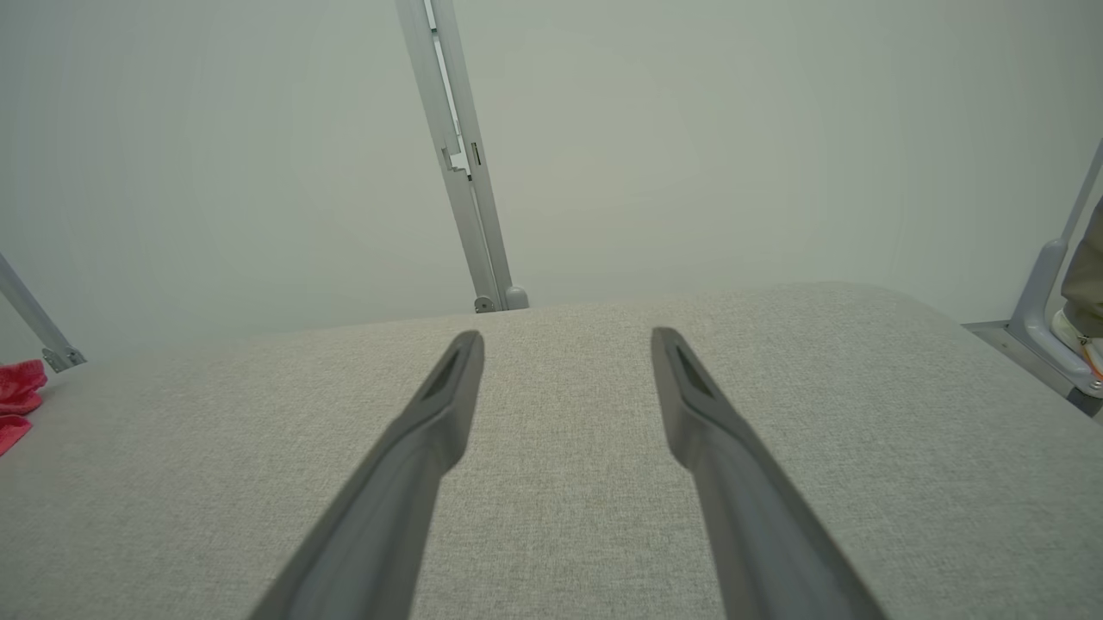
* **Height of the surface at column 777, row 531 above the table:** 150 millimetres
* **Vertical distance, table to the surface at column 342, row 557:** 162 millimetres
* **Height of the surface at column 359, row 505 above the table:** 162 millimetres
